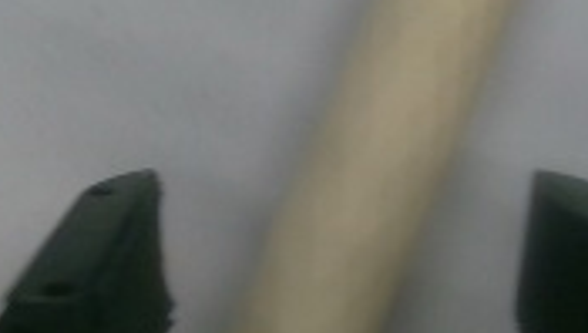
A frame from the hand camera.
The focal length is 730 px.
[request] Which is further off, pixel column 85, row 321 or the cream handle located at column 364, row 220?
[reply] the cream handle located at column 364, row 220
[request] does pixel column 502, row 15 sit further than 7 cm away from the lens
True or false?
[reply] true
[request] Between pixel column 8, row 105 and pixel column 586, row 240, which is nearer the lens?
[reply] pixel column 586, row 240
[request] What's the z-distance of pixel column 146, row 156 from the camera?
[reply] roughly 12.7 cm
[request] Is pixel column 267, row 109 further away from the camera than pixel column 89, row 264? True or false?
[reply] true
